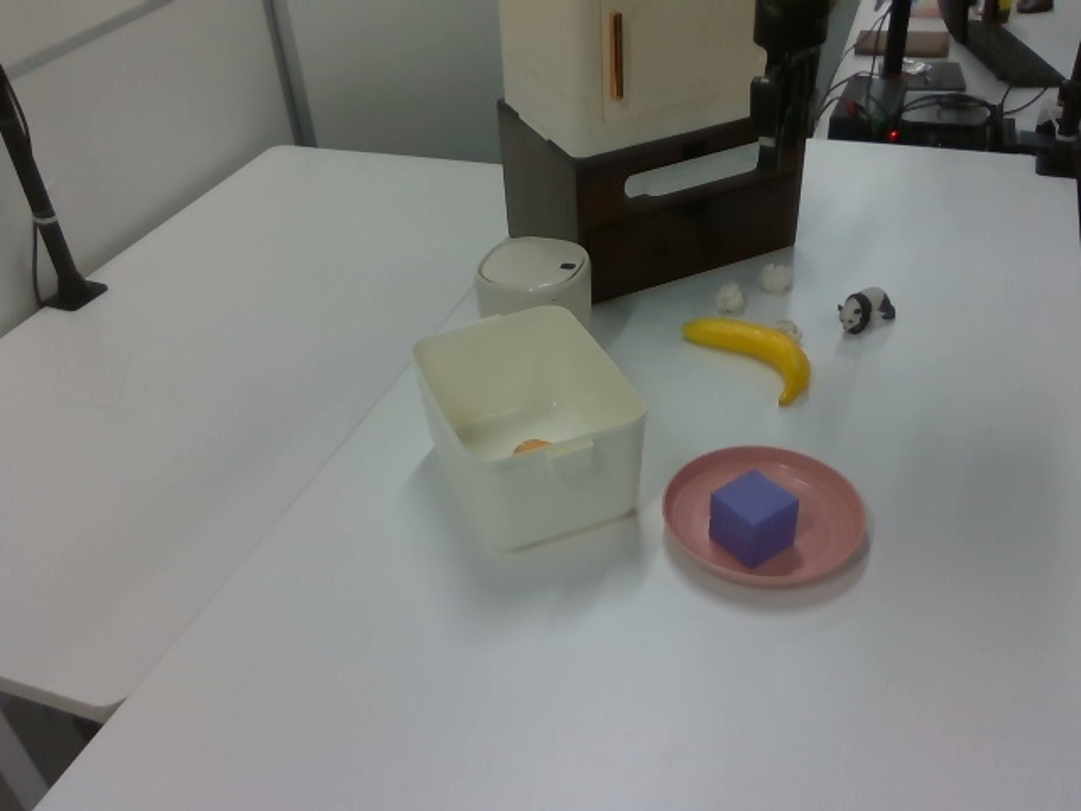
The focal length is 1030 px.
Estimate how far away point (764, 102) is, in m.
1.051
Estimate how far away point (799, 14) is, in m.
1.018
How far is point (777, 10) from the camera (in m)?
1.027
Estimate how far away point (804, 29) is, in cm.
102.7
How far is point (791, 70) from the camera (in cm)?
106.5
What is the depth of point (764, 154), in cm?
110.4
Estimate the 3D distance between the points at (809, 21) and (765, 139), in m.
0.124
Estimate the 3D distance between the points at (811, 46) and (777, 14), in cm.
4.7
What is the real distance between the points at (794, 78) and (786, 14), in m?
0.069
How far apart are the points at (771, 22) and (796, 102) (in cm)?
12.6
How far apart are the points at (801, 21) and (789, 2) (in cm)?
4.6
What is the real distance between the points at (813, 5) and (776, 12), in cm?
3.6
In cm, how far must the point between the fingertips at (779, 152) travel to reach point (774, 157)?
4.0
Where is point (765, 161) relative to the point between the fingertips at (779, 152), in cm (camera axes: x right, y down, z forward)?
-2.3, 1.8, -3.5
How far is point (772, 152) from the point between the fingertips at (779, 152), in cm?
4.6
